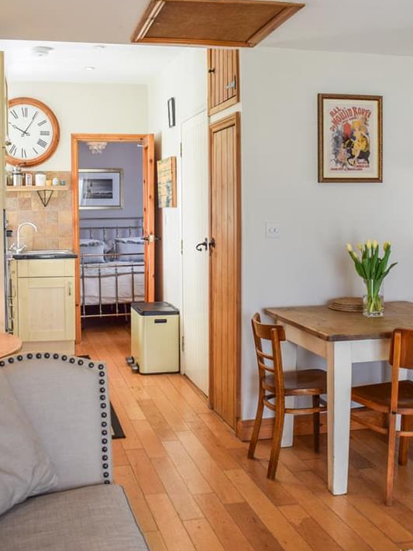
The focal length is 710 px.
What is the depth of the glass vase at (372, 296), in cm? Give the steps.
Edges: (373, 280), (373, 317)
True span ~ 20.2 cm
Span in the image = 317 - 280 = 37 px
Distance = focal length * true span / span in the image = 710 * 20.2 / 37 = 387.6 cm
